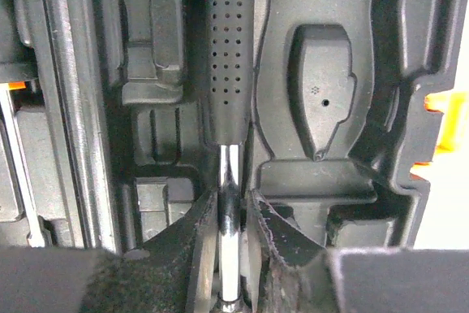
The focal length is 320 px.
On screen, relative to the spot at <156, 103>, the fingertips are lower.
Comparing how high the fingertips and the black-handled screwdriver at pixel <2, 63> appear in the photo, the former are lower.
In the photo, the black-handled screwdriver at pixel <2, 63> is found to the left of the gripper.
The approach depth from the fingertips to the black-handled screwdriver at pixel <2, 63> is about 0.7 inches.
